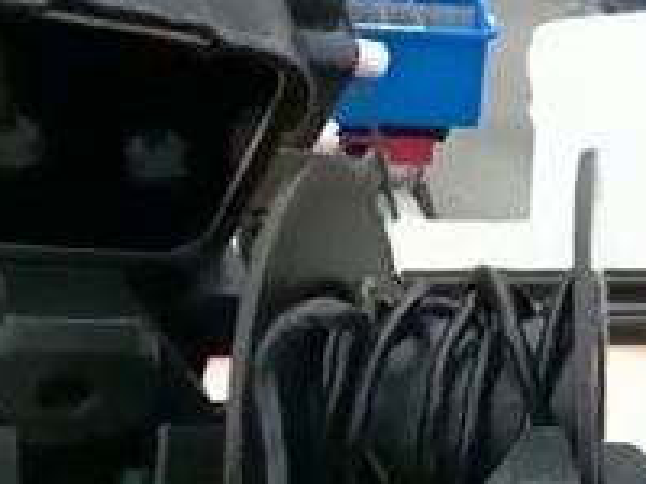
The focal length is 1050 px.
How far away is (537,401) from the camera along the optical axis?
0.115m

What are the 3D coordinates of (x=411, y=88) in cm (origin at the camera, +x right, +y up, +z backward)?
(17.9, 29.5, -204.5)

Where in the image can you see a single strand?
(508,337)

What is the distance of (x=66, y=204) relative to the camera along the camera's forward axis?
0.148 metres

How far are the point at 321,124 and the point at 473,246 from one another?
0.672 m

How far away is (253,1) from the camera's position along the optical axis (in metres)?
0.136

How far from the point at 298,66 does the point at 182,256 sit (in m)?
0.038

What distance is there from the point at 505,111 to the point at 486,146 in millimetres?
274

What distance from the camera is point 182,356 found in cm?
15.8

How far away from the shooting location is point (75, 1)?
0.123 meters

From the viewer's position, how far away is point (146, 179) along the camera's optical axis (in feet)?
0.485

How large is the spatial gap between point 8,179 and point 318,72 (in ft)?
0.139

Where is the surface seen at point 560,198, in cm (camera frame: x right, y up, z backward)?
(43.2, 7.9, -186.2)

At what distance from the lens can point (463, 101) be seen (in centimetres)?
206.7

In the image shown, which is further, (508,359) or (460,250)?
(460,250)

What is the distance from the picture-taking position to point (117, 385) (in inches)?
5.75
